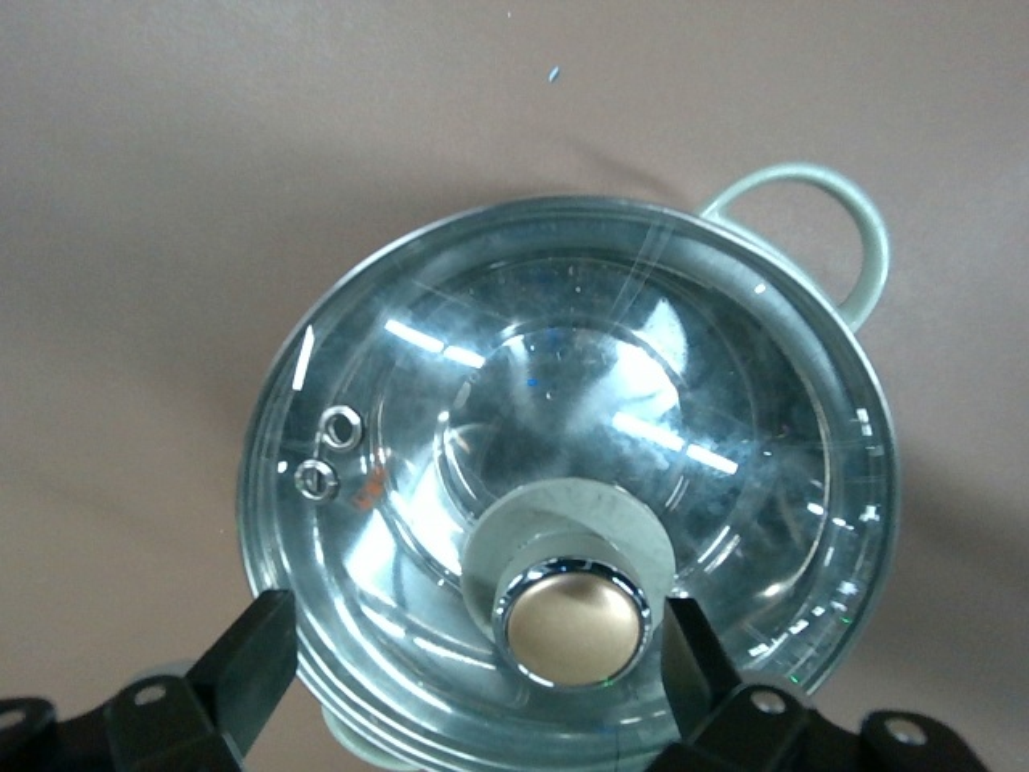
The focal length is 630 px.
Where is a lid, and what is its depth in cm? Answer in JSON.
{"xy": [573, 344], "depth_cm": 28.5}
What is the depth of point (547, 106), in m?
0.315
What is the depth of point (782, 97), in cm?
31.0
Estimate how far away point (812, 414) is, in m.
0.239
